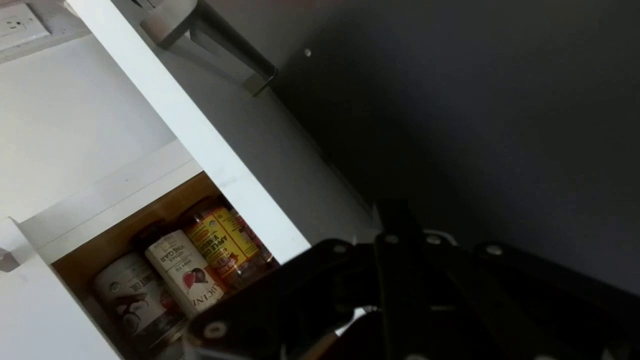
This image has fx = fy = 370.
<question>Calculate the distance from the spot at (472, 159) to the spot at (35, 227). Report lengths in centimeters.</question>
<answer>Around 42.0cm, point to point.</answer>
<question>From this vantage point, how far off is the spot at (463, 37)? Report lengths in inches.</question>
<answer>Around 10.4in.</answer>
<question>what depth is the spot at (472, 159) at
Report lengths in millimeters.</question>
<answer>Depth: 318mm.</answer>
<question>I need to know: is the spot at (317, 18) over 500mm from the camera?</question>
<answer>No</answer>
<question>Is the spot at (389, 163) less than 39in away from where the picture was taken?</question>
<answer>Yes</answer>
